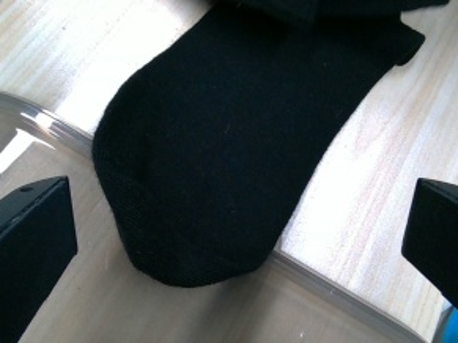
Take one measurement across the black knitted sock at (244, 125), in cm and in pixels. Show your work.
True size ≈ 8.3 cm
Opposite edges: (154, 60), (311, 173)
Apparent size = √((311 - 154)² + (173 - 60)²) = 193 px
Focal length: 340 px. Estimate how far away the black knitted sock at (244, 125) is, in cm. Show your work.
Distance = focal length · true size / apparent size = 340 · 8.3 / 193 = 14.6 cm
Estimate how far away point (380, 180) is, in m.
0.154
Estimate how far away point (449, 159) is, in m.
0.165
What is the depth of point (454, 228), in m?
0.077
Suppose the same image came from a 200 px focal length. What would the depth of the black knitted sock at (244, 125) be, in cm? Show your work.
Distance = focal length · true size / apparent size = 200 · 8.3 / 193 = 8.6 cm
